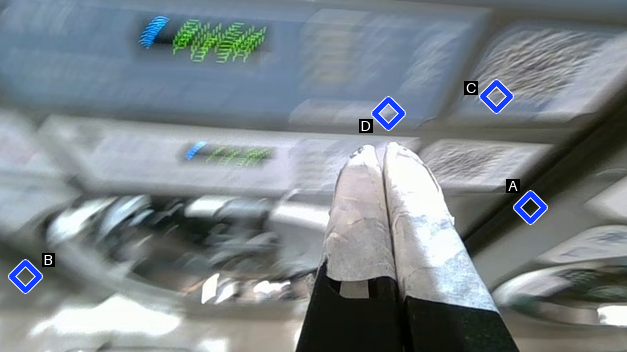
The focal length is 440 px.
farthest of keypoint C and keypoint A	keypoint A
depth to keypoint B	0.975 m
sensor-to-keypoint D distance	0.312 m
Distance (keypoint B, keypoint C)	1.027 m
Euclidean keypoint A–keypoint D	0.324 m
